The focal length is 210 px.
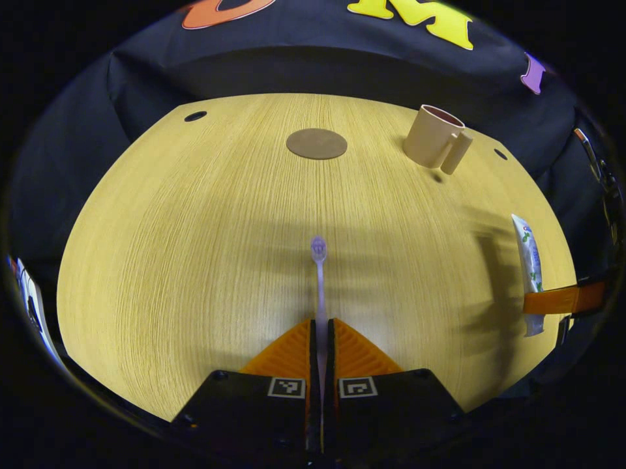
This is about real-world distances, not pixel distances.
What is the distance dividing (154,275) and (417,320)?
277 mm

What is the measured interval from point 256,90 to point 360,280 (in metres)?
0.603

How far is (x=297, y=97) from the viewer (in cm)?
44.7

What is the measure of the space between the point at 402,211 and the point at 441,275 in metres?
0.101

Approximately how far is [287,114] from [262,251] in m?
0.361

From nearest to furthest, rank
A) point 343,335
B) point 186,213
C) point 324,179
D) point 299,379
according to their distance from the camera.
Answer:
point 299,379 → point 343,335 → point 186,213 → point 324,179

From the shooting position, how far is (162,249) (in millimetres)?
191

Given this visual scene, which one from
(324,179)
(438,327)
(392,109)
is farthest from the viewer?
(392,109)

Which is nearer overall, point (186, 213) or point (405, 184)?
point (186, 213)

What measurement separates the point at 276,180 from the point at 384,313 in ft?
0.707

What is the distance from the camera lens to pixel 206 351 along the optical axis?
14.1 cm

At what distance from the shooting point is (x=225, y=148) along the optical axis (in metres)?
0.295

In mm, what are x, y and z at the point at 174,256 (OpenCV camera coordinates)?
(-150, 26, 188)

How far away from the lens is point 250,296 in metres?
0.175

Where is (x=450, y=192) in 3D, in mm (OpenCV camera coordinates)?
(216, -78, 274)

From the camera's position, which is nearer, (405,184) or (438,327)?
(438,327)

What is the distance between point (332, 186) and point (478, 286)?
236 millimetres

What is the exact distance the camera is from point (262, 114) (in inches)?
14.86

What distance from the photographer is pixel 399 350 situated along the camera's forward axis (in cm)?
15.2

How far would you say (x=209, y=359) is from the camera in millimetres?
137

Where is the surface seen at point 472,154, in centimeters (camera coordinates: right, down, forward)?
(39.3, -23.3, 37.3)

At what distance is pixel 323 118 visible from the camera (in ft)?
1.231

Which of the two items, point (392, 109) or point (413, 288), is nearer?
point (413, 288)
